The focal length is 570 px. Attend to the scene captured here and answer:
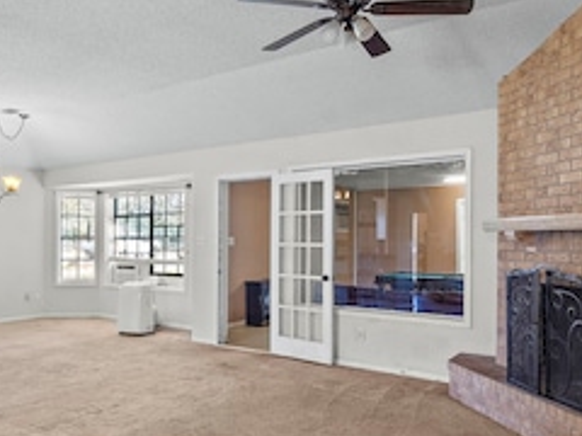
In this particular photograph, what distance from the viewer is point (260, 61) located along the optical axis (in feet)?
16.6

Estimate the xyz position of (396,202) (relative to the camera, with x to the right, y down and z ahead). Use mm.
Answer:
(1096, -149, 6363)

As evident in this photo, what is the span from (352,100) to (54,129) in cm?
414

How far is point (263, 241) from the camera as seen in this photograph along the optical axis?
8660 mm

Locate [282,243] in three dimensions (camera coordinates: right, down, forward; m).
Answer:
(-0.15, 0.31, 6.36)

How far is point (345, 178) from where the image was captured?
633cm

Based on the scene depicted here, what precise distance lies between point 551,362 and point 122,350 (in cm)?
448

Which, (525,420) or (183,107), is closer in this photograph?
(525,420)

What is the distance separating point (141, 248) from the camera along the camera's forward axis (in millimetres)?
8304

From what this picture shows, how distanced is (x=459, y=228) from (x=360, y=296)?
1207 millimetres

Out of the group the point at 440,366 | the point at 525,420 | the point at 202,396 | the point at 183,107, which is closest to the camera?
the point at 525,420

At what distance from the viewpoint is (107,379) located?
4.87 meters

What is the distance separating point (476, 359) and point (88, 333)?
16.2ft

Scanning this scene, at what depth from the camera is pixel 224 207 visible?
22.8 ft

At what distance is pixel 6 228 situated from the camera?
812cm

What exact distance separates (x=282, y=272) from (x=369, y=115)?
6.42ft

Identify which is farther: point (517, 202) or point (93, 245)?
point (93, 245)

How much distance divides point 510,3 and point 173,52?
8.17 ft

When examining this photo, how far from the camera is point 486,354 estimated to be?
501 cm

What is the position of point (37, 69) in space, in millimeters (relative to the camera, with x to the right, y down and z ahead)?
(-2288, -1315, 4884)

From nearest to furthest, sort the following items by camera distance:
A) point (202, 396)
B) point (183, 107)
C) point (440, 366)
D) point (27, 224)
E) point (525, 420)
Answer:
point (525, 420)
point (202, 396)
point (440, 366)
point (183, 107)
point (27, 224)

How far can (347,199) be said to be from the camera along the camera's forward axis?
6391 millimetres

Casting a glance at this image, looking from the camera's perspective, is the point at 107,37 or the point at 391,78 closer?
the point at 107,37
